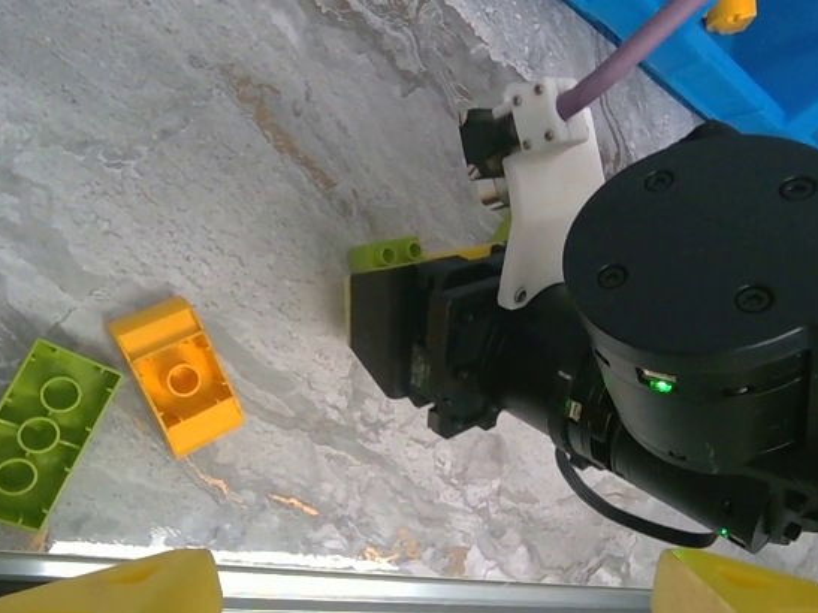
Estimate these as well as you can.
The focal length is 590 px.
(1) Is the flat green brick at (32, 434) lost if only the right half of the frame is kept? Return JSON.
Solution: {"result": "yes"}
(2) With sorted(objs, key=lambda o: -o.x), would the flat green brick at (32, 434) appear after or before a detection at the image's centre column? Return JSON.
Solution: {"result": "after"}
